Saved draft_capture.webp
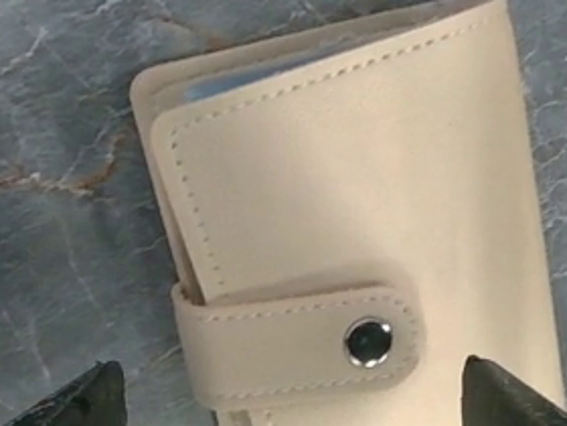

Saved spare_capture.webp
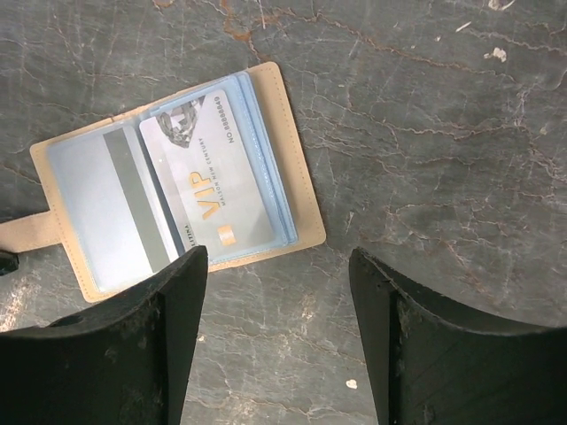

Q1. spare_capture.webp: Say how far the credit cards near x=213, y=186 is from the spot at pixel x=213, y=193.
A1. 0.4 cm.

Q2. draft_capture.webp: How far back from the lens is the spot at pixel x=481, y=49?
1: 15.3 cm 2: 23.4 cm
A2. 1

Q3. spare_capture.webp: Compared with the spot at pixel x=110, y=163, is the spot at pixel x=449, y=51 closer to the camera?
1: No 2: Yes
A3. 2

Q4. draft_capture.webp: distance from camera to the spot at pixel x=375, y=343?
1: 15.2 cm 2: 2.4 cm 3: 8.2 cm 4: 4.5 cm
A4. 1

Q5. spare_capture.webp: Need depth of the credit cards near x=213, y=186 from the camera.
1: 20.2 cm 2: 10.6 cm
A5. 1

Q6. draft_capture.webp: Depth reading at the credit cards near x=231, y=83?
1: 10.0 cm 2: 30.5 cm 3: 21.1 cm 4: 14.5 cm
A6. 4

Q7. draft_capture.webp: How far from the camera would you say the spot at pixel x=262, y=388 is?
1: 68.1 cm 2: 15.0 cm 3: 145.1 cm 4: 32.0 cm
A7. 2

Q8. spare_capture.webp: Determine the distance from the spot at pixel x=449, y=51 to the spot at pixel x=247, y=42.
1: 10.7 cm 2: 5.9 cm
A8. 1

